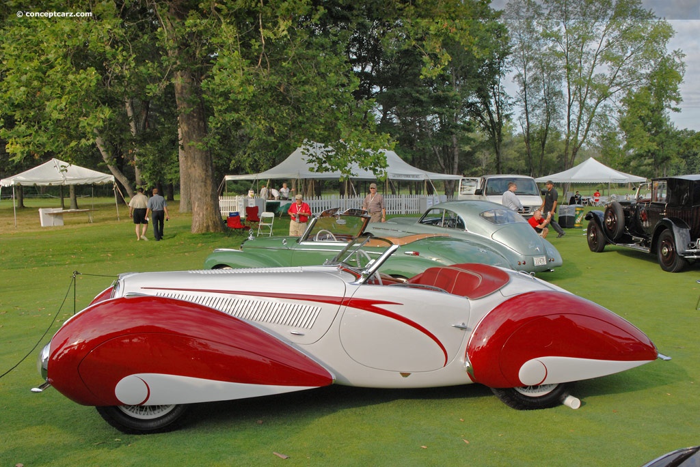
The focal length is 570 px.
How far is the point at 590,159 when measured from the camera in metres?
36.2

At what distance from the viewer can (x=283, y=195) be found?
31.4m

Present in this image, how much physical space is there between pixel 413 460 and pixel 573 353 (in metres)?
1.60

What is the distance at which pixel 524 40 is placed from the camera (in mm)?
52750

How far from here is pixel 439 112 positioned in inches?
1674

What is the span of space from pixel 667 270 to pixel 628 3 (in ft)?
147

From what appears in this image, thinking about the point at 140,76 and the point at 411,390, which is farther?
the point at 140,76

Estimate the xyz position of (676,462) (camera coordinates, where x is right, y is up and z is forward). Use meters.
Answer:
(1.23, -0.87, 2.16)

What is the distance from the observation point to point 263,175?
26.1 meters

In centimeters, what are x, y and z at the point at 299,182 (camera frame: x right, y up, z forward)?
(-251, 255, 2867)

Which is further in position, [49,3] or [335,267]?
[49,3]

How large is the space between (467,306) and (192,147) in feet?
54.4

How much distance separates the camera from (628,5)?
48000 millimetres

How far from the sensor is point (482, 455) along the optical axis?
382 cm

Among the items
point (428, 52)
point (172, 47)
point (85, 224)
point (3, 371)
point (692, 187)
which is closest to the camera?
point (3, 371)

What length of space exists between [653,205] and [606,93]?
43.8 meters

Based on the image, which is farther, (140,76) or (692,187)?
(140,76)

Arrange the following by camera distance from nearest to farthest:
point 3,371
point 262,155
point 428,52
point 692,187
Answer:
point 3,371, point 692,187, point 428,52, point 262,155

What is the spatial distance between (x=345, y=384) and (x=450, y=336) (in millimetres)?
896

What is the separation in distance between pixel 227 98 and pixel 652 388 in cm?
1464

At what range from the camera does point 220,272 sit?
15.6 ft

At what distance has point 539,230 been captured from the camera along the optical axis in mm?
17484

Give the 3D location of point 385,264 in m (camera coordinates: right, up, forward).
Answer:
(0.50, -0.43, 7.99)
